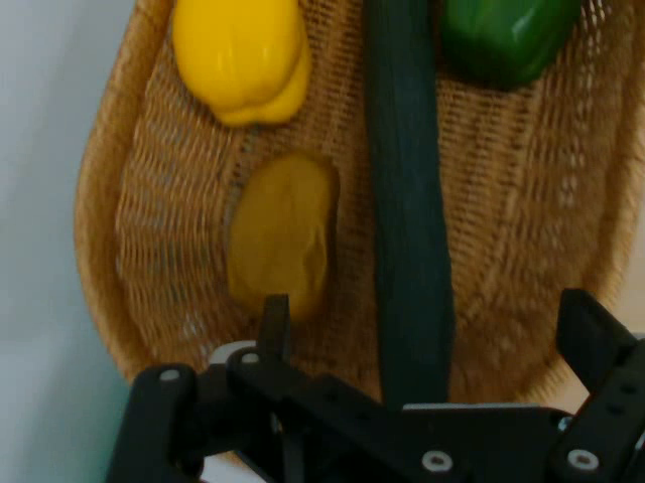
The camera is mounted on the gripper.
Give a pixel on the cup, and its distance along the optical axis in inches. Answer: No cup visible.
